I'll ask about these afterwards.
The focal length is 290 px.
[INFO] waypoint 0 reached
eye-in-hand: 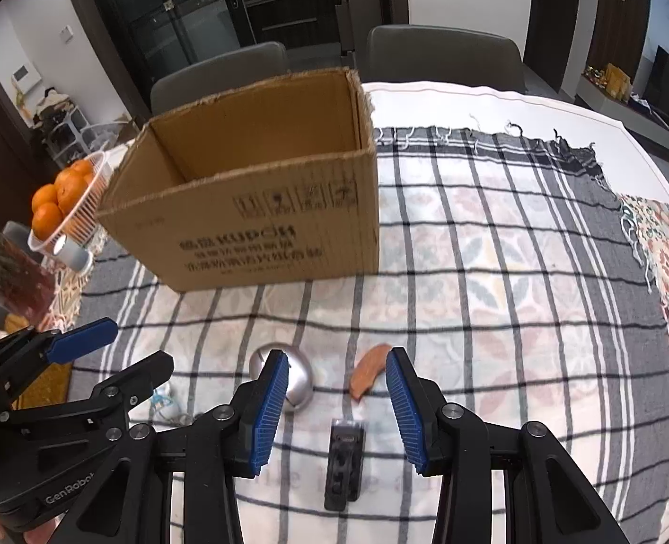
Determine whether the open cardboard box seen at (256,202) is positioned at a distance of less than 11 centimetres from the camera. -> No
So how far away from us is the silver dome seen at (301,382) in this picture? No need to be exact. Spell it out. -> Twenty-two centimetres
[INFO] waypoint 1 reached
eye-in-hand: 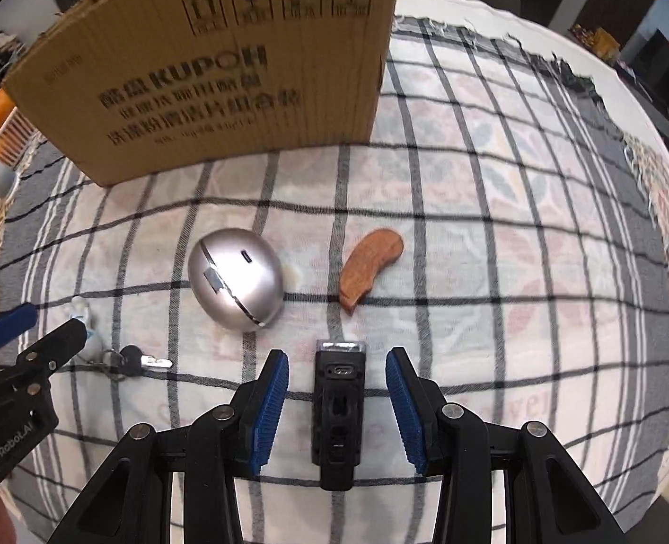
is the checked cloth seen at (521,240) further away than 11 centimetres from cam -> Yes
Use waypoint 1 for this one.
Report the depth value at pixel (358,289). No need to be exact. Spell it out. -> Sixteen centimetres
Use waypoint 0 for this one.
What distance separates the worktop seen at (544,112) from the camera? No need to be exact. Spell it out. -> Forty-two centimetres
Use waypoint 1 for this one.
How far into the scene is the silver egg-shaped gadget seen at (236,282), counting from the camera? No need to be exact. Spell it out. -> Fourteen centimetres
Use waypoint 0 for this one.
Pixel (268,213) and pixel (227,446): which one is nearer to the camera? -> Pixel (227,446)
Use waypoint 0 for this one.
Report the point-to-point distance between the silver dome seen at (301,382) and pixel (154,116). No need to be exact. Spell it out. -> Seventy-two centimetres
